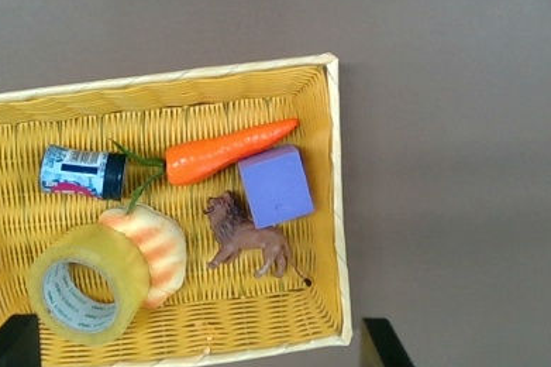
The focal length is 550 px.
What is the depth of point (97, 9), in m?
0.549
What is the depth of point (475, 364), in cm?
61.7
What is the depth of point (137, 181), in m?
0.574
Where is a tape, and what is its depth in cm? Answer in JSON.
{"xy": [89, 321], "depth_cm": 55.3}
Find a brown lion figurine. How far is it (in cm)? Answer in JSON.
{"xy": [236, 235], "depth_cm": 55.3}
